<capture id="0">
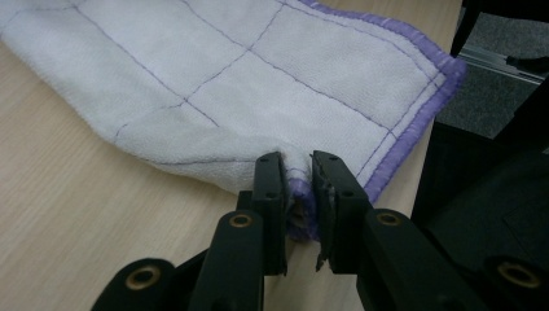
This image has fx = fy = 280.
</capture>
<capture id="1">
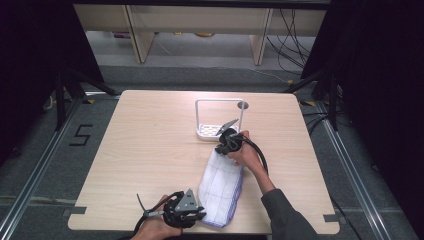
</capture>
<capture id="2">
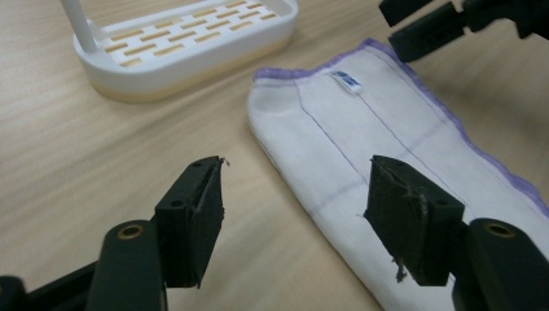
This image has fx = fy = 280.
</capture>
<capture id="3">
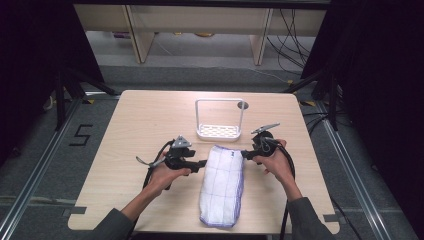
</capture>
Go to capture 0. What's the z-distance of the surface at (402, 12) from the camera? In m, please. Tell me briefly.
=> I'd say 0.174 m.
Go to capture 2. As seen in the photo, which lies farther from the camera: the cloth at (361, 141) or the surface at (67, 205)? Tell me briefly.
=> The cloth at (361, 141) is further away.
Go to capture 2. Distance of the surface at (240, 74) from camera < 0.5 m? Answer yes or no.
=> yes
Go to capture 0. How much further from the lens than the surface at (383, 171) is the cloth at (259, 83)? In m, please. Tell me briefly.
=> 0.025 m.
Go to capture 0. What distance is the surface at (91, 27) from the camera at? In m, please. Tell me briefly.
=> 0.142 m, roughly.
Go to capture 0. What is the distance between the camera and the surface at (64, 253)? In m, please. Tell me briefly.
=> The depth is 0.107 m.
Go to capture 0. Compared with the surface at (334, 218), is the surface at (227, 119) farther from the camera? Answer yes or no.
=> yes
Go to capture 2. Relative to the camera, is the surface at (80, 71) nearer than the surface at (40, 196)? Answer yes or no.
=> no
